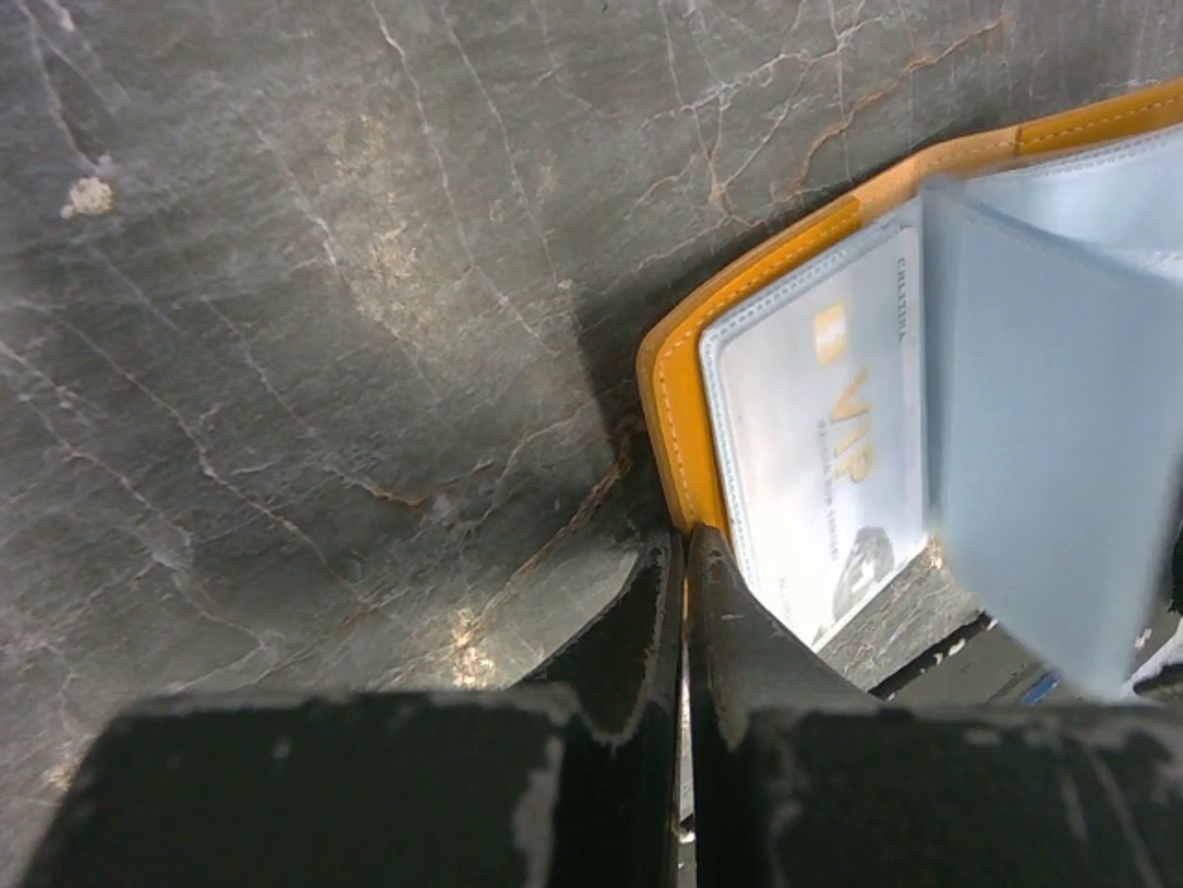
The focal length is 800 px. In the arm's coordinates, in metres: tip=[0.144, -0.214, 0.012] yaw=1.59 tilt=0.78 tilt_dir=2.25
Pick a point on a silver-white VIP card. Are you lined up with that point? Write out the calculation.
Silver-white VIP card: pixel (812, 369)
Spot straight below the gripper: (663, 530)
Error right in the image ≈ 0.027 m
Error up in the image ≈ 0.030 m
Image right, in the arm's axes = (cos(yaw), sin(yaw)) = (cos(1.59), sin(1.59)) = (-0.019, 1.000)
Image up, in the arm's axes = (-sin(yaw), cos(yaw)) = (-1.000, -0.019)
Move = error right × image right + error up × image up = 0.027 × (-0.019, 1.000) + 0.030 × (-1.000, -0.019) = (-0.031, 0.026) m
Goal = tip + move = (0.144, -0.214) + (-0.031, 0.026) = (0.113, -0.188) m
Distance to move = √((-0.031)² + 0.026²) = 0.040 m
Lined up (within 0.02 m)? 0.040 ≥ 0.02, so no
